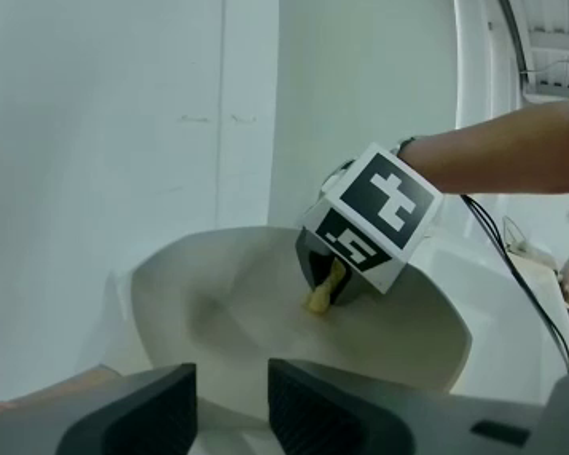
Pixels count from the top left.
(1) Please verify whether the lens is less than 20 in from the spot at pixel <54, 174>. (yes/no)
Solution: Yes.
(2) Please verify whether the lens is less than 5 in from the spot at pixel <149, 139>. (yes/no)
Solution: No.
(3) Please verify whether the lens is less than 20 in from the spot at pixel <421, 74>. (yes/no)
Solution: No.
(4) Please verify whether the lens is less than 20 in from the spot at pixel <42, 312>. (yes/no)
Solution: Yes.
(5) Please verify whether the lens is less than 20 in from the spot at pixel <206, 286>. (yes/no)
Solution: Yes.
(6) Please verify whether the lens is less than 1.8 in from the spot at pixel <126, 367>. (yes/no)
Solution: No.
